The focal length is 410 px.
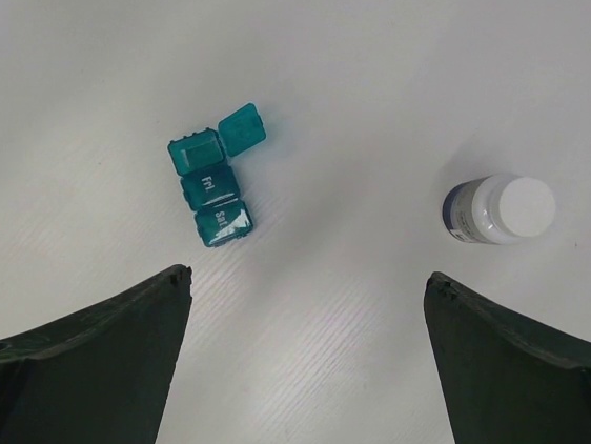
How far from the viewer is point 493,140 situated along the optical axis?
34.2 cm

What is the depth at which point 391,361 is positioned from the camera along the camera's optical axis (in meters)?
0.337

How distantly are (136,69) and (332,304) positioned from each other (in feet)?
0.810

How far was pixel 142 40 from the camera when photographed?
0.336 m

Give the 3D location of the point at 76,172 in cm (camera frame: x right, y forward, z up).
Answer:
(-17.4, 33.3, 4.0)

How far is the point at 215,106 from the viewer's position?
33.7cm

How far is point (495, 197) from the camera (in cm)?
26.2

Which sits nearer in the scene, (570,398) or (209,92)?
(570,398)

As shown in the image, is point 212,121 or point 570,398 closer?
point 570,398

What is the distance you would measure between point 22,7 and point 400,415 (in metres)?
0.447

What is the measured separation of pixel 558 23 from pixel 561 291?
0.761 ft

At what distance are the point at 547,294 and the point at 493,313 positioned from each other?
297 mm

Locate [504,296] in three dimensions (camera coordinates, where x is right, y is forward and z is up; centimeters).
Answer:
(17.8, 34.0, -6.3)

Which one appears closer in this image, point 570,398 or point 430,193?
point 570,398

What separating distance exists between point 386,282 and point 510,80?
0.665ft

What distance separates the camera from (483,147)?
0.342 metres

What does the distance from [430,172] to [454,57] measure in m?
0.100

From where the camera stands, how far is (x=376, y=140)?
340 mm

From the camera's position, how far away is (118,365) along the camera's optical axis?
0.097 meters

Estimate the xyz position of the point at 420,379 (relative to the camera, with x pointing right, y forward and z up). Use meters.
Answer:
(0.104, 0.337, -0.132)

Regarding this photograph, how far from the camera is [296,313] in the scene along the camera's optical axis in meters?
0.336
